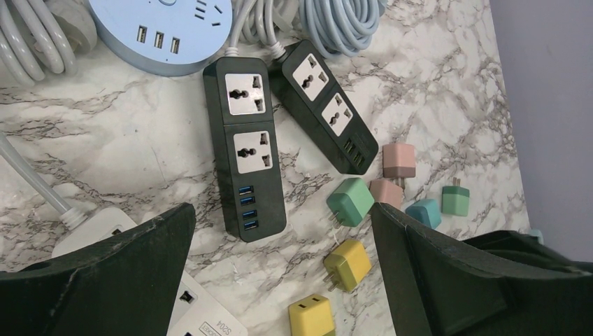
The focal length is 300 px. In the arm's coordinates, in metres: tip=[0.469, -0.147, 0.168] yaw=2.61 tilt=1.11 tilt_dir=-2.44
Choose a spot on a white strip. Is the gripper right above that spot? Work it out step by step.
White strip: pixel (203, 315)
Going straight down, the gripper lands at: (196, 211)
Offset right in the image: about 0.001 m
Offset up in the image: about -0.082 m
Image right, in the arm's axes = (cos(yaw), sin(yaw)) = (cos(2.61), sin(2.61)) = (-0.862, 0.507)
Image up, in the arm's axes = (-sin(yaw), cos(yaw)) = (-0.507, -0.862)
Move = offset right * image right + offset up * image up = 0.001 * (-0.862, 0.507) + (-0.082) * (-0.507, -0.862) = (0.041, 0.071) m
Goal = tip + move = (0.469, -0.147) + (0.041, 0.071) = (0.510, -0.076) m
Length of the move = sqrt(0.041^2 + 0.071^2) = 0.082 m
Lined up (within 0.02 m)? 0.082 >= 0.02, so no
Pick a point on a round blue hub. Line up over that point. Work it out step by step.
Round blue hub: pixel (164, 28)
Going straight down, the gripper lands at: (196, 211)
Offset right in the image: about -0.042 m
Offset up in the image: about 0.141 m
Image right, in the arm's axes = (cos(yaw), sin(yaw)) = (cos(2.61), sin(2.61)) = (-0.862, 0.507)
Image up, in the arm's axes = (-sin(yaw), cos(yaw)) = (-0.507, -0.862)
Move = offset right * image right + offset up * image up = -0.042 * (-0.862, 0.507) + 0.141 * (-0.507, -0.862) = (-0.035, -0.143) m
Goal = tip + move = (0.469, -0.147) + (-0.035, -0.143) = (0.434, -0.290) m
Length of the move = sqrt((-0.035)^2 + (-0.143)^2) = 0.147 m
Already lined up (within 0.02 m)? 0.147 >= 0.02, so no
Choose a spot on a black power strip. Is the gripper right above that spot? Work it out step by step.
Black power strip: pixel (245, 161)
Going straight down, the gripper lands at: (196, 211)
Offset right in the image: about 0.029 m
Offset up in the image: about 0.042 m
Image right, in the arm's axes = (cos(yaw), sin(yaw)) = (cos(2.61), sin(2.61)) = (-0.862, 0.507)
Image up, in the arm's axes = (-sin(yaw), cos(yaw)) = (-0.507, -0.862)
Move = offset right * image right + offset up * image up = 0.029 * (-0.862, 0.507) + 0.042 * (-0.507, -0.862) = (-0.046, -0.022) m
Goal = tip + move = (0.469, -0.147) + (-0.046, -0.022) = (0.423, -0.169) m
Length of the move = sqrt((-0.046)^2 + (-0.022)^2) = 0.051 m
Lined up (within 0.02 m)? 0.051 >= 0.02, so no
